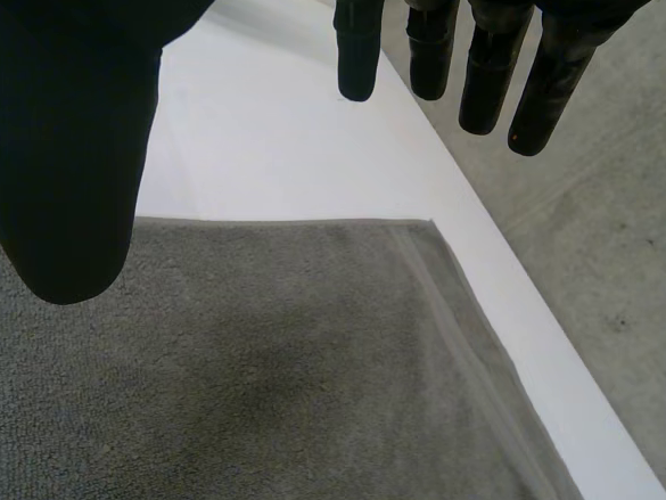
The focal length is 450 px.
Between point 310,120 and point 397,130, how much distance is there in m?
0.205

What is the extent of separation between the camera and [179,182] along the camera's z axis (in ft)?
1.247

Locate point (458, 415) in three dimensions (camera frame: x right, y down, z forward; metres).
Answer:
(0.115, 0.152, 0.408)

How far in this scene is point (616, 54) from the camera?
623 millimetres

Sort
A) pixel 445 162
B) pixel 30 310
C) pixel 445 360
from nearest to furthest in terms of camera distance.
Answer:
pixel 30 310 → pixel 445 360 → pixel 445 162

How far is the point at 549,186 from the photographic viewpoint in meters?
0.693

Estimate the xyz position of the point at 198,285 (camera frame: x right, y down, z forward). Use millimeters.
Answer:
(-98, 26, 328)

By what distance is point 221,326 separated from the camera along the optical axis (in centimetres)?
31.9

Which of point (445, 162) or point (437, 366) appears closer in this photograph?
point (437, 366)

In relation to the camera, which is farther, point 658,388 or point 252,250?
point 658,388

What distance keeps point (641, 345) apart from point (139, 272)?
63.8 centimetres

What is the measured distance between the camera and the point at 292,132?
1.756 ft

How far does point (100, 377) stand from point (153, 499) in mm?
72

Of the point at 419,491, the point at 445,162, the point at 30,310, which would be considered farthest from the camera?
the point at 445,162

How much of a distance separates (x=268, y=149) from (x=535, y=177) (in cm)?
45.1

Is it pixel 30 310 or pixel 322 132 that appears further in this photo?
pixel 322 132

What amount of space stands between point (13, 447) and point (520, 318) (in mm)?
566

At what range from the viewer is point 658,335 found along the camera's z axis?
58.7 cm

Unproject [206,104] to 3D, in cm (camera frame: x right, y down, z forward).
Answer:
(-13.1, -15.2, 46.9)

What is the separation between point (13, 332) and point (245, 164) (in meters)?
0.257

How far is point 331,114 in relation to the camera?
0.624 metres

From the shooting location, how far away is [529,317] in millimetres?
623

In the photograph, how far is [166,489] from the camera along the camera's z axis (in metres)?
0.241
